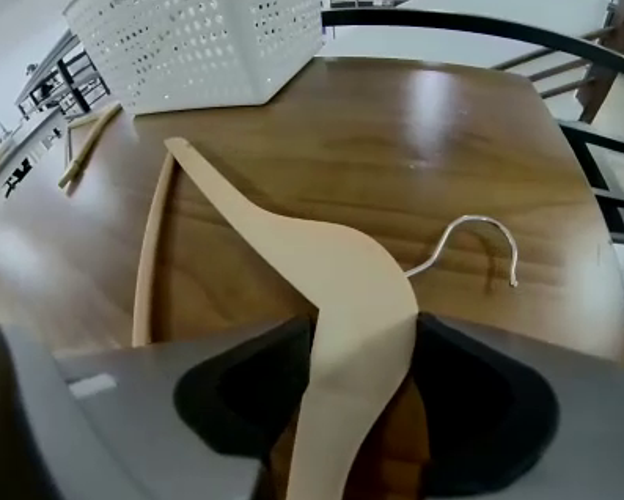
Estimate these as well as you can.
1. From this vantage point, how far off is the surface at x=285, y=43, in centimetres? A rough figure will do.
23 centimetres.
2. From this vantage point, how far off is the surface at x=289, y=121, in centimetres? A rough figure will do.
22 centimetres.
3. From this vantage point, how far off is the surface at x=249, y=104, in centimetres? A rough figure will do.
25 centimetres.
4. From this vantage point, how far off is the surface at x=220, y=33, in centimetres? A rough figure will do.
17 centimetres.
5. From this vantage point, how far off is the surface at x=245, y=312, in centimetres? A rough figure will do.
13 centimetres.
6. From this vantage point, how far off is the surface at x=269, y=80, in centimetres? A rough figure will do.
23 centimetres.
